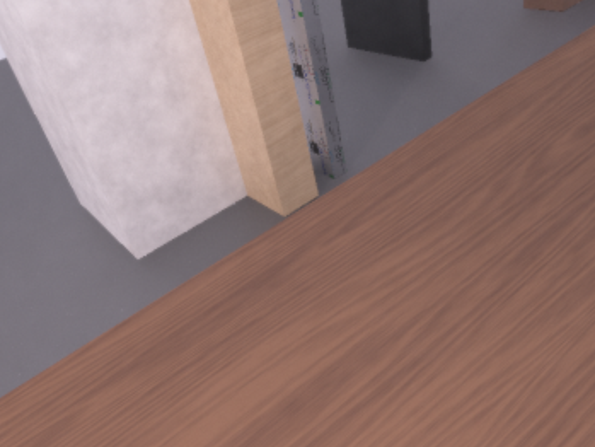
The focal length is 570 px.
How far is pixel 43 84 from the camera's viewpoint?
1.480 metres

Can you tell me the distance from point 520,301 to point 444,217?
0.429 ft

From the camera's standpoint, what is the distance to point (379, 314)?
1.570 feet

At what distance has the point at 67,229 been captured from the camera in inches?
75.20

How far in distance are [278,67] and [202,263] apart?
577mm

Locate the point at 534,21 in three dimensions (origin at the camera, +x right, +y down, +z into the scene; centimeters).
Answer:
(104.0, -88.9, 255.2)

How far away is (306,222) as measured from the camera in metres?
0.608

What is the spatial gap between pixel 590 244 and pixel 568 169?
0.121 m

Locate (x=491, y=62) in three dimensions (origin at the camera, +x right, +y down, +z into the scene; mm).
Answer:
(770, -640, 2297)

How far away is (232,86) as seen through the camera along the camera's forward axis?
1.541m

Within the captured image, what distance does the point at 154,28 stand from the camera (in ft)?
4.788

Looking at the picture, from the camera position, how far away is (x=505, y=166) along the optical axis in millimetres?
618

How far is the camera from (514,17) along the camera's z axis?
263.7 cm

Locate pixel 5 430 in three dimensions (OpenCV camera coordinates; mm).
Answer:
(-238, 169, 455)

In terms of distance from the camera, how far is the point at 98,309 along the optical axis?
1527 mm

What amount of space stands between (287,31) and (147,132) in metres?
0.486
